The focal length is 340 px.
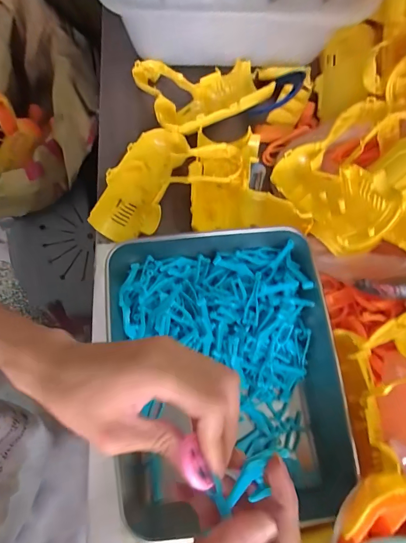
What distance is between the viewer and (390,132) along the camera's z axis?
0.380 metres

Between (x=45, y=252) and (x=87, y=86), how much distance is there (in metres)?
0.317

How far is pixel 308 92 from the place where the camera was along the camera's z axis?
449 millimetres

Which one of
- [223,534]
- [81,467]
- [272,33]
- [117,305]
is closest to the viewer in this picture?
[223,534]

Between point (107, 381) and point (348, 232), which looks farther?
point (348, 232)

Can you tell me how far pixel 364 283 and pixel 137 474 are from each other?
280mm

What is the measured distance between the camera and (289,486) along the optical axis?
0.598ft

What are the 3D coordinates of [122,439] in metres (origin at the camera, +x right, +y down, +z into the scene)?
(-0.046, 0.097, 0.185)

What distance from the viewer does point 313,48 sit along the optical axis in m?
0.442

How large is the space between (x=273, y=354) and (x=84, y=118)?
0.584m

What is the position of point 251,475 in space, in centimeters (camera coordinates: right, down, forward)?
(2.8, 11.9, 19.0)

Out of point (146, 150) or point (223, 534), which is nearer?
point (223, 534)

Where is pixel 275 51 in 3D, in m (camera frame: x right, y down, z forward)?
(0.081, -0.247, 0.435)

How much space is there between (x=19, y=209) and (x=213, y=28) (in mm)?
465

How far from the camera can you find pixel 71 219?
69.8 centimetres

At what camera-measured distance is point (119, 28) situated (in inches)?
16.60

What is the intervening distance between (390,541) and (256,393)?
0.466ft

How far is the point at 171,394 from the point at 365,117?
34.7cm

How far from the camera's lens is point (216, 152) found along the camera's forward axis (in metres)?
0.379

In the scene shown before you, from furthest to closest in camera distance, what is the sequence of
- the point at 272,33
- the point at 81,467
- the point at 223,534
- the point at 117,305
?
the point at 272,33 > the point at 81,467 > the point at 117,305 > the point at 223,534

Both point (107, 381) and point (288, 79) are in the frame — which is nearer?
point (107, 381)

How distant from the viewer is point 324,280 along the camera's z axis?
0.367 m

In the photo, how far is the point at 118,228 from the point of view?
378 millimetres
